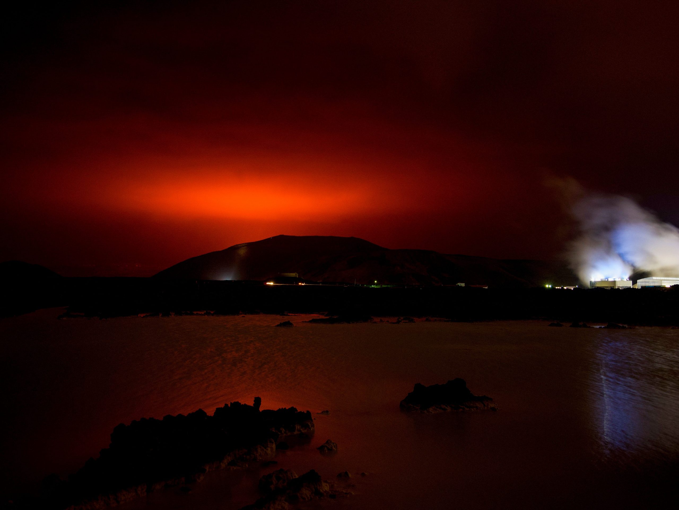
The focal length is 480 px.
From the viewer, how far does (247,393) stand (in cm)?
963

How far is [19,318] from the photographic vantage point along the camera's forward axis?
25438 mm

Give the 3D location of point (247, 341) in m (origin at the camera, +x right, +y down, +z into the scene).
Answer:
(-3.24, 3.07, 16.92)

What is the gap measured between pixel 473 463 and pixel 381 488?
4.96 feet

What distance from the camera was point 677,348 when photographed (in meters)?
16.8

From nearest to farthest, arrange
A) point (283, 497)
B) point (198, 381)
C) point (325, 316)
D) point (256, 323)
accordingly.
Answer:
point (283, 497) < point (198, 381) < point (256, 323) < point (325, 316)

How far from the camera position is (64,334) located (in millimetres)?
18969

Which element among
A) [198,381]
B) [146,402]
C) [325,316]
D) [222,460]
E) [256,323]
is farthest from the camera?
[325,316]

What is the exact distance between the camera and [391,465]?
6227mm

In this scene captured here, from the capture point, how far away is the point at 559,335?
1977 centimetres

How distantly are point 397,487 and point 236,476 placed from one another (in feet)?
6.32

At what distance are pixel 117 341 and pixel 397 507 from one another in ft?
47.3

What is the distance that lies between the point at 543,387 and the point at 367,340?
7.80 m

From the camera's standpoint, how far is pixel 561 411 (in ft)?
28.5

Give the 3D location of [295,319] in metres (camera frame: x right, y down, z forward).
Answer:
(-2.57, 3.70, 27.72)

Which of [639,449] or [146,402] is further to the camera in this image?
[146,402]

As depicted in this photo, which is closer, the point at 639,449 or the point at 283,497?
the point at 283,497

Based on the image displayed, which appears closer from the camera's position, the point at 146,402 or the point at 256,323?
the point at 146,402

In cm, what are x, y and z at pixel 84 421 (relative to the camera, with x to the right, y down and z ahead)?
(-415, 270, 781)

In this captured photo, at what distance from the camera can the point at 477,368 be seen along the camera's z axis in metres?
12.5

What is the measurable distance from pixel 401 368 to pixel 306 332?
798 cm

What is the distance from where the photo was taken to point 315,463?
6164 millimetres

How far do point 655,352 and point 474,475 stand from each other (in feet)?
43.4
